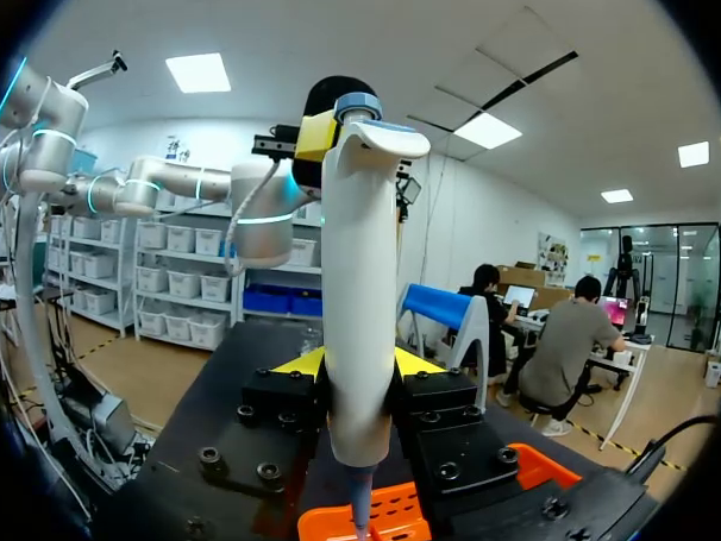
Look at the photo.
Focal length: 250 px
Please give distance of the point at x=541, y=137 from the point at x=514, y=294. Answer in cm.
Roughly 181 centimeters.
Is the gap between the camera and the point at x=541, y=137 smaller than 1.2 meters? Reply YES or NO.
NO
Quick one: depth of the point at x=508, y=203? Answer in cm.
It's roughly 342 centimeters from the lens.
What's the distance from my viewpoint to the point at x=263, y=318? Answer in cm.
Depth: 232 centimeters.
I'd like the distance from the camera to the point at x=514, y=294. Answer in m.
Estimated at 2.13 meters.
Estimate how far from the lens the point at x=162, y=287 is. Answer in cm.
193 centimeters, roughly.
